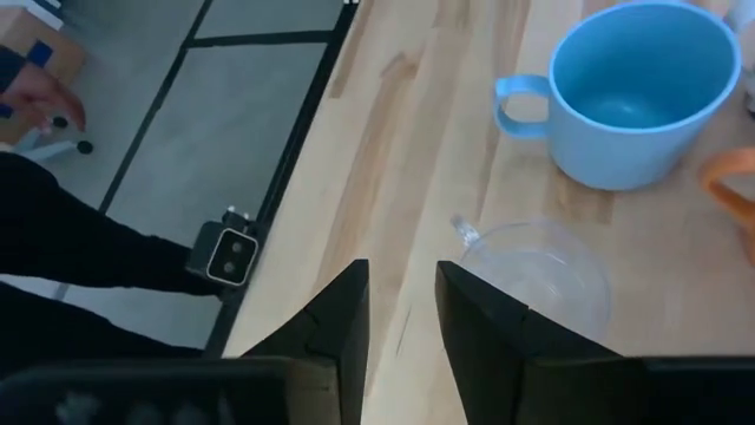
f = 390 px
Input: In inches, how far is the handle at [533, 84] from the fingertips along x, y and z, given camera axes x right, y down, z forward? Positive values mean it lies in that axis's positive direction from the fingertips.
Output: (3.4, -3.8, 4.9)
